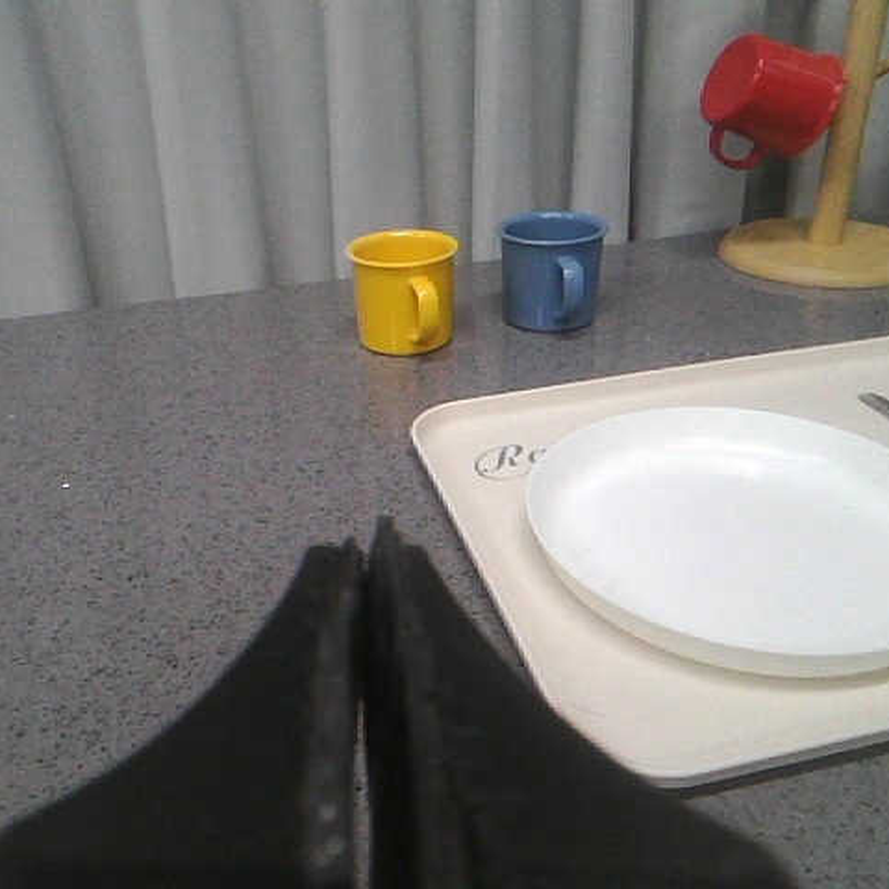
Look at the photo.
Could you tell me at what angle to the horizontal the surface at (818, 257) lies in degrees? Approximately 3 degrees.
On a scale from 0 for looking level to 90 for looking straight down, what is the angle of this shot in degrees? Approximately 29 degrees.
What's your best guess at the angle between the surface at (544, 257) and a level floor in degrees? Approximately 86 degrees.
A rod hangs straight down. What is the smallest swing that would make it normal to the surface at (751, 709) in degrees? Approximately 0 degrees.
